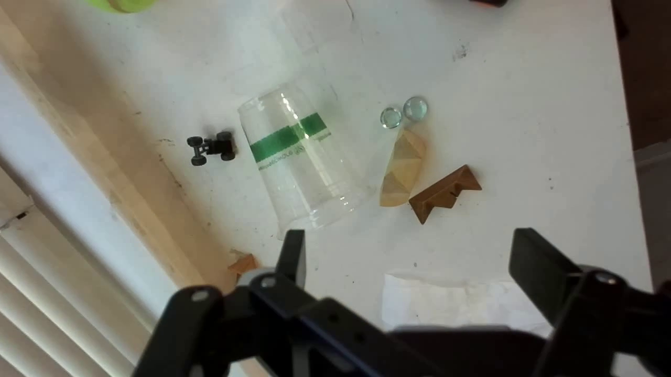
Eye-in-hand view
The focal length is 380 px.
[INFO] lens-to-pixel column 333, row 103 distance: 13.2 in.
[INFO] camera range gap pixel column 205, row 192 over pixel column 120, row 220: 2.6 in.
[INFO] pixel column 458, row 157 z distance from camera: 13.8 in.
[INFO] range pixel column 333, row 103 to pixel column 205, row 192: 6.2 in.
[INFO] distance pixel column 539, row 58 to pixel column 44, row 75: 16.6 in.
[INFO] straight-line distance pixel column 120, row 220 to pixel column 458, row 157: 11.6 in.
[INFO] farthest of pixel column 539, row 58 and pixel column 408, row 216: Pixel column 408, row 216.
